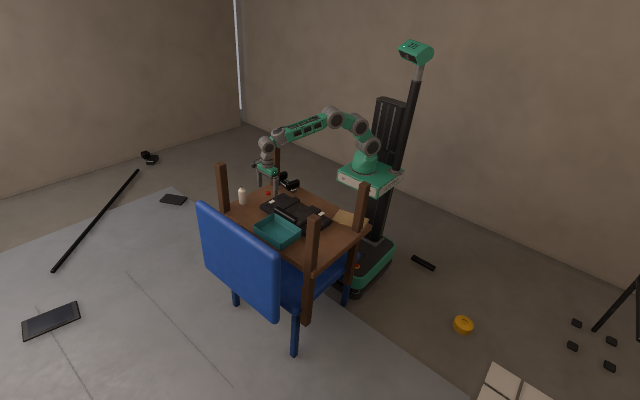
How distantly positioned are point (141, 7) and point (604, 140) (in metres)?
4.05

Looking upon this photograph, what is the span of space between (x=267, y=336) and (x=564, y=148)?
252.5 cm

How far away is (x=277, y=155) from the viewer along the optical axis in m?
1.94

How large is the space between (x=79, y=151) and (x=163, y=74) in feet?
3.78

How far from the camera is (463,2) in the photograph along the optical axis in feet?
8.30

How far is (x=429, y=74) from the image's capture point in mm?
2904

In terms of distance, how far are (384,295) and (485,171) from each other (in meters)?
1.48

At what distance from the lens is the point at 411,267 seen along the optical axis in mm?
2636

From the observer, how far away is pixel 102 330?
196.6cm

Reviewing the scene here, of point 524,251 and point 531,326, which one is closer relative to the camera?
point 531,326

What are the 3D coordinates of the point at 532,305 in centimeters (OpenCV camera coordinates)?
(154.8, 76.8, 241.0)

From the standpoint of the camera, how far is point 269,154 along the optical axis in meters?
1.64

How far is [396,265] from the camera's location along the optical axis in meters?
2.64

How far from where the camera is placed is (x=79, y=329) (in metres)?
1.96

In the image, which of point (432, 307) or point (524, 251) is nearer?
point (432, 307)

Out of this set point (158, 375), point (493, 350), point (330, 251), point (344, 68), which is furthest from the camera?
point (344, 68)

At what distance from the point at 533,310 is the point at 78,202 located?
384.2cm

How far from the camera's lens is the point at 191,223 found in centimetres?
283.6

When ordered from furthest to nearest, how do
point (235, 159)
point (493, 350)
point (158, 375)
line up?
point (235, 159), point (493, 350), point (158, 375)

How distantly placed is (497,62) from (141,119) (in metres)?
3.47

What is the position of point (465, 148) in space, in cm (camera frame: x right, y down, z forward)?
(130.1, -46.1, 295.9)

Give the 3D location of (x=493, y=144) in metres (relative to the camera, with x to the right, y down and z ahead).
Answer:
(1.466, -0.469, 2.796)

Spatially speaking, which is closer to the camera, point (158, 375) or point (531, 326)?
point (158, 375)
